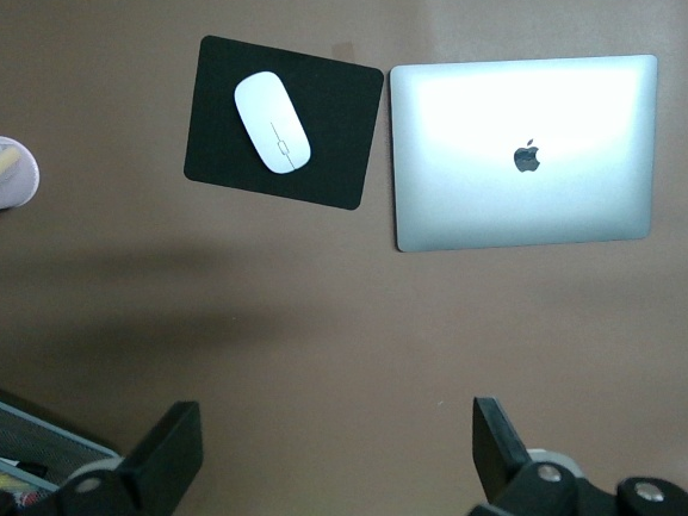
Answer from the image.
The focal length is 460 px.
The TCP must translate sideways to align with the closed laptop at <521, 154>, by 18.5 cm right.
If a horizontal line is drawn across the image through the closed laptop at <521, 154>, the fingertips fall below it.
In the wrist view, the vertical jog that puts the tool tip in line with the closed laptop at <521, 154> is 12.2 cm up.
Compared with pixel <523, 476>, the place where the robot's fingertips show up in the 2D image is higher.
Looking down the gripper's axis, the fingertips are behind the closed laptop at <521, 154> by 37.6 cm.
